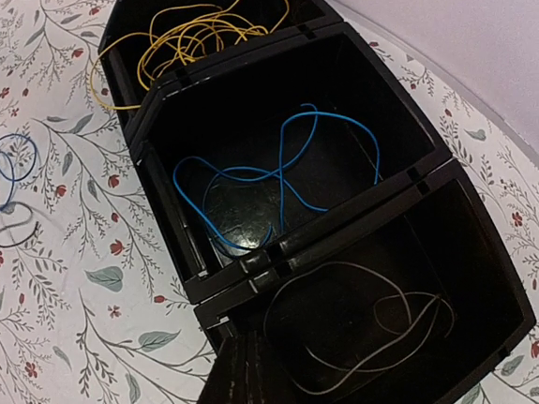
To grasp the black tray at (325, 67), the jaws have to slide right.
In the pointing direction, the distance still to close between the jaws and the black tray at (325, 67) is 17.6 cm.
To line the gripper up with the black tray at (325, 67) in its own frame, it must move 7.2 cm up.
